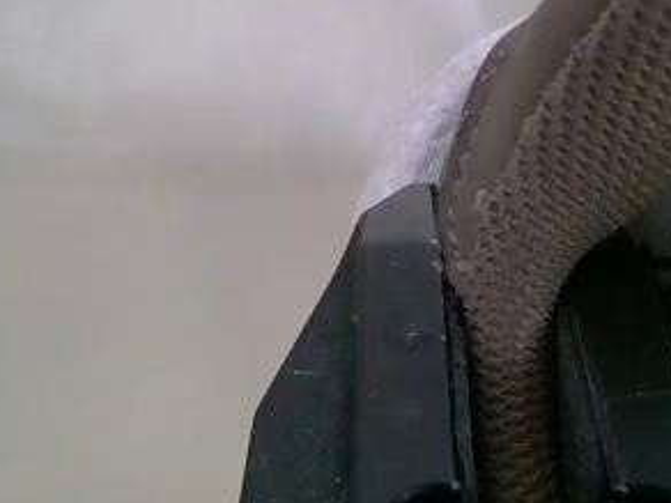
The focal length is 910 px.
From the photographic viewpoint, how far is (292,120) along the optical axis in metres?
0.246

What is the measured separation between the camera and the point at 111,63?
24.4cm

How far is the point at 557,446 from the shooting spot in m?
0.067

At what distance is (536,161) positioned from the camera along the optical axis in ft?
0.212

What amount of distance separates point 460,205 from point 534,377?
1.4 cm

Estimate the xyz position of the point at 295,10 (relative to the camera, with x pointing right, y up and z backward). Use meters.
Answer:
(-0.012, 0.073, -0.269)

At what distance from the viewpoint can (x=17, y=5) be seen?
0.812 ft

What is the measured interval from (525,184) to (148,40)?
204 mm

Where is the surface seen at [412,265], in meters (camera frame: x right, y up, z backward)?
(0.006, -0.001, -0.071)

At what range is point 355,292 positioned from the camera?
71 millimetres

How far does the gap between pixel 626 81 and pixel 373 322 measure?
0.081 feet

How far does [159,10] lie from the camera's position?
25.8 centimetres

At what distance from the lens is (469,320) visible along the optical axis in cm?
6.8

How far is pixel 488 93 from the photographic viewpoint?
0.076m

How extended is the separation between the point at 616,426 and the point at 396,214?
0.085 ft

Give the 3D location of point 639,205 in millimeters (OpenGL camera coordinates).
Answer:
(23, 3, -66)

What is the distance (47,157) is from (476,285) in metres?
0.178
